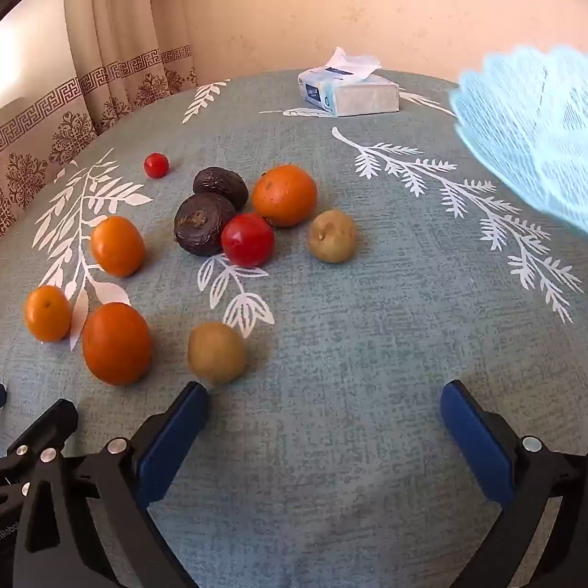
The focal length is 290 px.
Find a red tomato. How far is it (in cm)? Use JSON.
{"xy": [247, 240], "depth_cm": 14.3}
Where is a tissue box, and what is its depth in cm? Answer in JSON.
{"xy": [349, 93], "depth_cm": 26.5}
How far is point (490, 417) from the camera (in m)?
0.076
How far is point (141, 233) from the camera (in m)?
0.184
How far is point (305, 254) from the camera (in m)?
0.159
